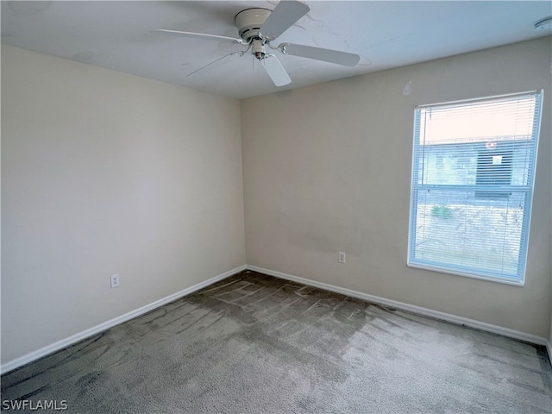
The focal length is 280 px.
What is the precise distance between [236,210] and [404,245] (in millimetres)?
2211

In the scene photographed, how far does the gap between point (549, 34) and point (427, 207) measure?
4.96ft

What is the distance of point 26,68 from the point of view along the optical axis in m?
2.10

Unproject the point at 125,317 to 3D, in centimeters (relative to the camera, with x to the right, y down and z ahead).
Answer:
(-150, 110, 280)

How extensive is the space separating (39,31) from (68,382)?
2.39 m

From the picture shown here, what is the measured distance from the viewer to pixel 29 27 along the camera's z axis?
5.84ft

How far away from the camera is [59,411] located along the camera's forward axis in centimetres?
175

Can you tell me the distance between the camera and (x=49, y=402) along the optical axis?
1824 millimetres

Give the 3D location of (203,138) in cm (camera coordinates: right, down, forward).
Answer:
(-89, -84, 344)

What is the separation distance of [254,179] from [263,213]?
49 centimetres

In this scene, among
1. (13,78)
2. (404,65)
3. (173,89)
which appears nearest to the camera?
(13,78)

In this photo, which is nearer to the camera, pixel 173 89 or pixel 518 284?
pixel 518 284

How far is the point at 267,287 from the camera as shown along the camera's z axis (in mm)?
3529

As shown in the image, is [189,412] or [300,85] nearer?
[189,412]

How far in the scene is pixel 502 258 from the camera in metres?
2.39

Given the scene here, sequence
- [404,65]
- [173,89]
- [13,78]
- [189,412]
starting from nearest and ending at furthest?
[189,412] → [13,78] → [404,65] → [173,89]

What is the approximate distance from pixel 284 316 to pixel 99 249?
1.86 meters

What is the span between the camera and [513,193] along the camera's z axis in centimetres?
230

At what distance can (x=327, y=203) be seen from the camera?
331 cm

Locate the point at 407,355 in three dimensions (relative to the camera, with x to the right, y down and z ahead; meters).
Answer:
(1.03, 1.16, 2.20)

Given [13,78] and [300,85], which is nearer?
[13,78]

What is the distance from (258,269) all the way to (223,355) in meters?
1.84

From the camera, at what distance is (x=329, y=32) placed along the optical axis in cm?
193
